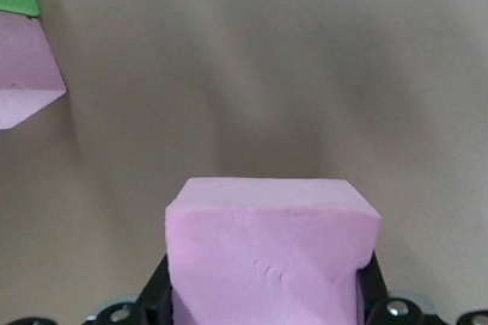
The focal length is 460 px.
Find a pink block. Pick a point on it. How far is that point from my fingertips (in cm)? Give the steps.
Where the fingertips would meet: pixel (271, 264), depth: about 16.4 cm
Pink block: pixel (268, 252), depth: about 13.1 cm
Ahead = object depth - fingertip depth = 13.1 - 16.4 = -3.3 cm
Right of the fingertips: about 0.1 cm
Down from the fingertips: about -1.5 cm
Distance = sqrt(ahead^2 + right^2 + down^2) = sqrt((-3.3)^2 + 0.1^2 + (-1.5)^2) = 3.6 cm
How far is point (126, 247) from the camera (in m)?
0.307
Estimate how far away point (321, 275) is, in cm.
13.2
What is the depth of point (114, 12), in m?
0.314
